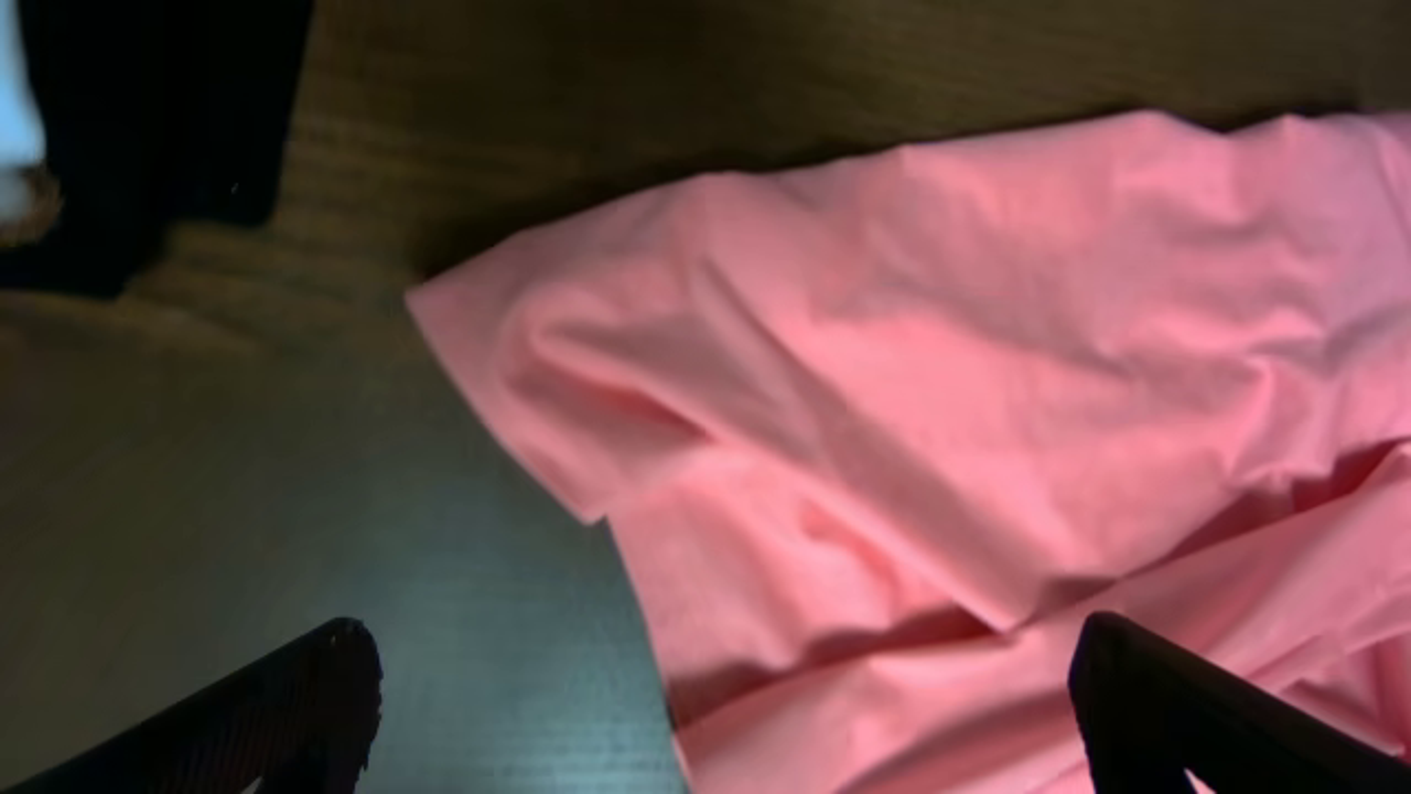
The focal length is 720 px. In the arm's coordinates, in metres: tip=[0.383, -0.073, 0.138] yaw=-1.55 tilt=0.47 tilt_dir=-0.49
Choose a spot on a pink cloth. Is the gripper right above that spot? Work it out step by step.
Pink cloth: pixel (957, 393)
Where the gripper would land: (610, 495)
Error right in the picture ~ 0.130 m
Error up in the picture ~ 0.029 m
Picture right, in the arm's axes = (cos(yaw), sin(yaw)) = (cos(-1.55), sin(-1.55)) = (0.021, -1.000)
Picture up, in the arm's axes = (-sin(yaw), cos(yaw)) = (1.000, 0.021)
Move = error right * picture right + error up * picture up = 0.130 * (0.021, -1.000) + 0.029 * (1.000, 0.021) = (0.032, -0.129) m
Target = tip + move = (0.383, -0.073) + (0.032, -0.129) = (0.415, -0.202) m
Length of the move = sqrt(0.032**2 + (-0.129)**2) = 0.133 m
Lined up (within 0.02 m)? 0.133 >= 0.02, so no
